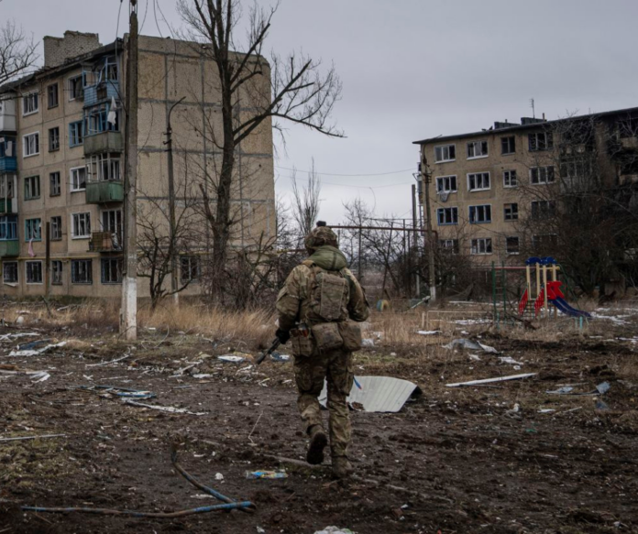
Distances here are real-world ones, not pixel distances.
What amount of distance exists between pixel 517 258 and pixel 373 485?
35.3 m

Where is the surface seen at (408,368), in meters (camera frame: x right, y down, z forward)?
(1.37, 1.56, 11.38)

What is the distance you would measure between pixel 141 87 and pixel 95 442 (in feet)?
111

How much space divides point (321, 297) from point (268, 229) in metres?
35.2

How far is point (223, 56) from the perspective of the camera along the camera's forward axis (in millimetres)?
24016

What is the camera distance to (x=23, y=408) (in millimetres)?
7918

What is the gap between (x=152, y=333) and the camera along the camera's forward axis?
15.8m

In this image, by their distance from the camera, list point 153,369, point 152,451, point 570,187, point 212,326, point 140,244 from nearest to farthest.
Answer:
1. point 152,451
2. point 153,369
3. point 212,326
4. point 140,244
5. point 570,187

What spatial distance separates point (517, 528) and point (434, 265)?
2791cm

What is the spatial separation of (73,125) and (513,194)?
1212 inches

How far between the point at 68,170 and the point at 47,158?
269cm

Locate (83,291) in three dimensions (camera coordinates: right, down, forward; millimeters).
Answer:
(-13158, 1385, 41469)

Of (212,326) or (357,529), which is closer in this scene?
(357,529)

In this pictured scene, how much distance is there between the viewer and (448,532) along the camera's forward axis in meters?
4.30

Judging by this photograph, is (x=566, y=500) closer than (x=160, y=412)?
Yes

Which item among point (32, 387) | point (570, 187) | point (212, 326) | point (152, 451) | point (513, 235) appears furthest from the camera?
point (513, 235)

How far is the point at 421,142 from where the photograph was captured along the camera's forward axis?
193 ft

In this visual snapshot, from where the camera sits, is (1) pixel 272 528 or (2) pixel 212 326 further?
(2) pixel 212 326

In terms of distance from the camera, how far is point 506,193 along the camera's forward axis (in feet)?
180

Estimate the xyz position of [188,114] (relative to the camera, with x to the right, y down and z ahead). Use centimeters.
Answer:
(-691, -805, 3919)

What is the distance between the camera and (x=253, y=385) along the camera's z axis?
1043 cm

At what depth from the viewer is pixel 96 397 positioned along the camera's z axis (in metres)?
9.10

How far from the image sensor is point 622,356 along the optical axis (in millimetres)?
12211
